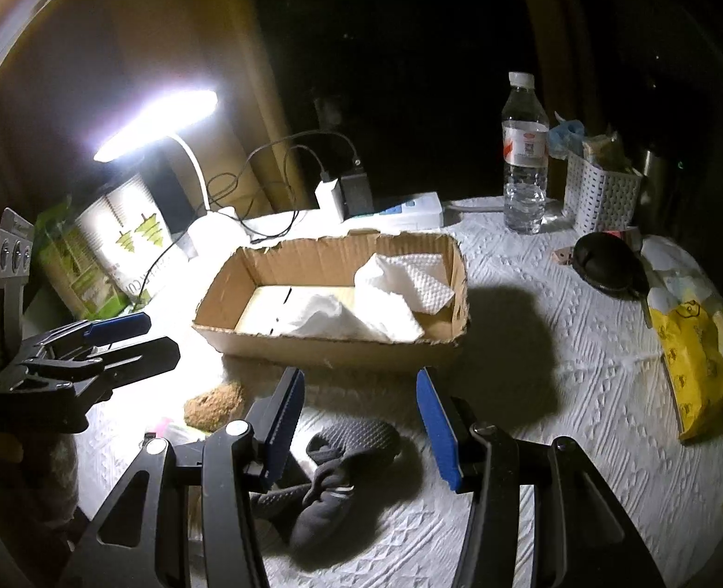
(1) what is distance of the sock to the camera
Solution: approximately 6.5 inches
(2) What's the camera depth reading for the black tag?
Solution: I don't see a black tag.
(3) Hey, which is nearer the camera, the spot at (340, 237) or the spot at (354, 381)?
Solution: the spot at (354, 381)
